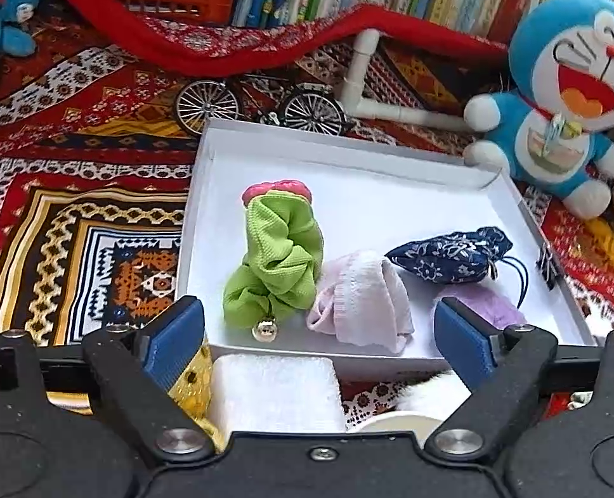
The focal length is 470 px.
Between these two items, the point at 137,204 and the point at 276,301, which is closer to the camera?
the point at 276,301

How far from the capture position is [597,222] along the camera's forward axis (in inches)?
19.77

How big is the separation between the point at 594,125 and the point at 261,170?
36.3cm

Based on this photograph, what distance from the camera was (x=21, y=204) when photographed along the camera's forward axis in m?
0.316

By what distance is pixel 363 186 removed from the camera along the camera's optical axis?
1.410 feet

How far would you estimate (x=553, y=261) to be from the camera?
366mm

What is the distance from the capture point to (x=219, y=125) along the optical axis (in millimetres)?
400

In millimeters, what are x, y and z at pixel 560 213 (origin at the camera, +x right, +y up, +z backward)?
(296, 34, -498)

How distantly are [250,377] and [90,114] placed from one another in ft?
1.071

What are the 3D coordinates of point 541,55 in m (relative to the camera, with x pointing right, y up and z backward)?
(0.236, 0.189, -0.404)

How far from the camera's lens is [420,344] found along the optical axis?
31.4cm

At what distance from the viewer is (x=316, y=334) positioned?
0.301m

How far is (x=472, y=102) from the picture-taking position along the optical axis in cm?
46.2

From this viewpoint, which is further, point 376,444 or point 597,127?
point 597,127

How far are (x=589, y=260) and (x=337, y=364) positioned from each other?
339mm

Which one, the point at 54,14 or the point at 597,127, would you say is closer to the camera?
the point at 54,14

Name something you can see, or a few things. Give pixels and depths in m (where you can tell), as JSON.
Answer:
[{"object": "pale pink cloth", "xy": [364, 300], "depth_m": 0.277}, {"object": "model bicycle", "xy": [262, 104], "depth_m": 0.467}, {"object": "purple fluffy scrunchie", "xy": [484, 304]}, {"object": "white pipe", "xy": [355, 89], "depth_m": 0.514}, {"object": "white folded towel", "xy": [275, 393], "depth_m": 0.221}, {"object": "green scrunchie", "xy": [277, 258], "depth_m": 0.261}]

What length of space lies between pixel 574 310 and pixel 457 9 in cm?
40.6
